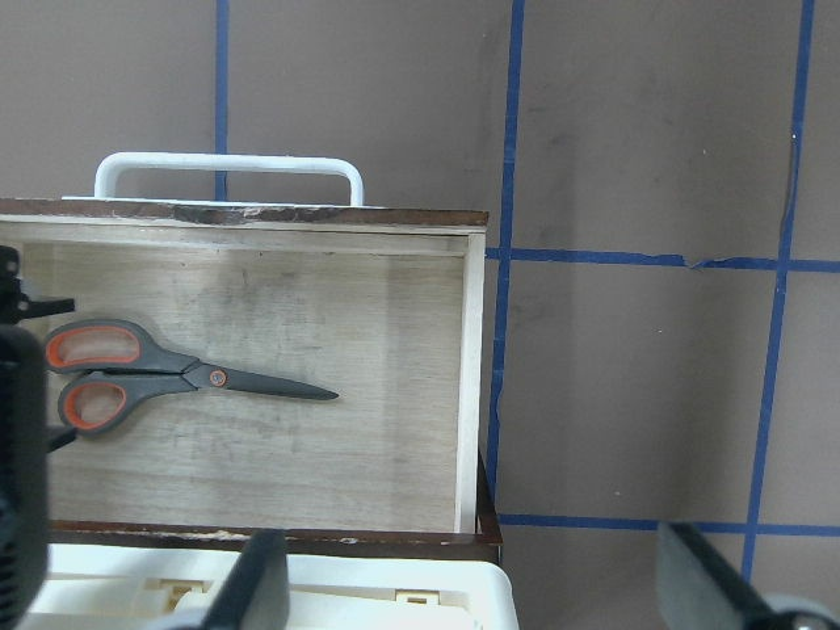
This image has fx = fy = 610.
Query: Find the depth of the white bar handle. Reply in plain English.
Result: The estimated depth of the white bar handle from the camera is 15 inches.
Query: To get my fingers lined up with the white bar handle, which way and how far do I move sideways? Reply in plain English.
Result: The side-to-side move that centers the gripper on the white bar handle is 8 inches to the left.
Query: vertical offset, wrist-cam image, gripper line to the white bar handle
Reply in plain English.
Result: In the end effector frame, the vertical misalignment between the approach axis and the white bar handle is 5 inches up.
